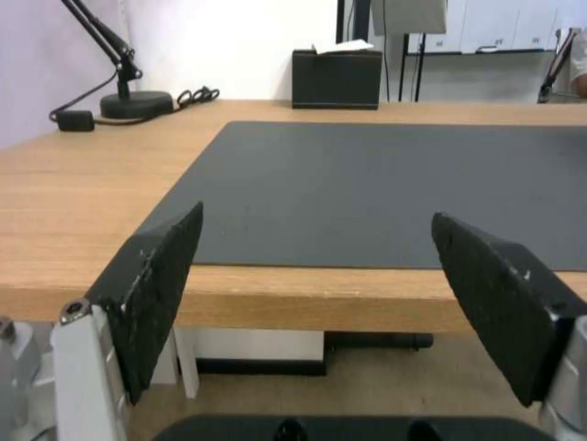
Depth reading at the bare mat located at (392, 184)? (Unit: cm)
34 centimetres

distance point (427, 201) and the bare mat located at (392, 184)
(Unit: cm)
4 centimetres

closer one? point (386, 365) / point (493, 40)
point (386, 365)

